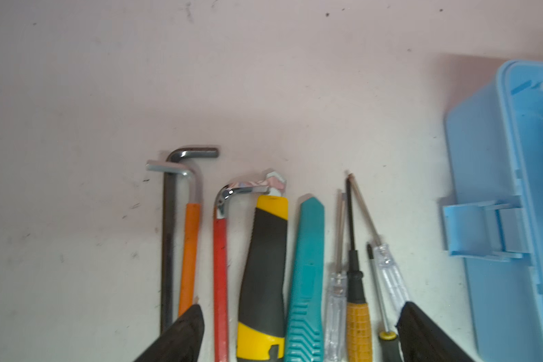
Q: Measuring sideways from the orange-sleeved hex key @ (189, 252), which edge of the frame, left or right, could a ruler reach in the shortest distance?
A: left
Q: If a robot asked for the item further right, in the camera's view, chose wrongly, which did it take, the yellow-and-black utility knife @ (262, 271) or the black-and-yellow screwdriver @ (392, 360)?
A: the yellow-and-black utility knife
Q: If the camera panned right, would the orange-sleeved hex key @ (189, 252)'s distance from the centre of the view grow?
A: yes
